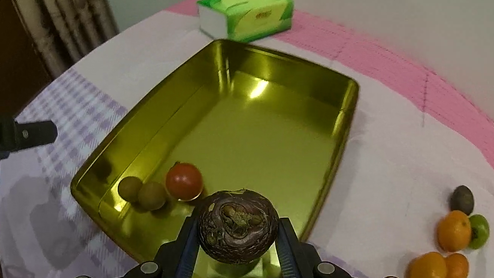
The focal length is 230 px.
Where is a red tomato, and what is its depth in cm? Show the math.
Pixel: (183, 181)
Edges: (183, 201), (185, 162)
Span in pixels = √((185 - 183)² + (201 - 162)²) = 39 px
Actual span ≈ 3.1 cm
Depth = focal length · actual span / span in pixels = 230 · 3.1 / 39 = 18.3 cm
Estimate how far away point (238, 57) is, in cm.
26.3
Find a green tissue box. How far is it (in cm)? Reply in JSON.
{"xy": [247, 14], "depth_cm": 29.1}
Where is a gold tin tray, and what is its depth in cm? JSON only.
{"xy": [254, 134], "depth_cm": 23.2}
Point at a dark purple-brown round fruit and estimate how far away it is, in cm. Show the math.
Pixel: (237, 228)
Edges: (198, 230), (277, 224)
Span in pixels = √((277 - 198)² + (230 - 224)²) = 79 px
Actual span ≈ 3.9 cm
Depth = focal length · actual span / span in pixels = 230 · 3.9 / 79 = 11.4 cm
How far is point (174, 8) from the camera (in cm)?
45.2
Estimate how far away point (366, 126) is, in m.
0.23
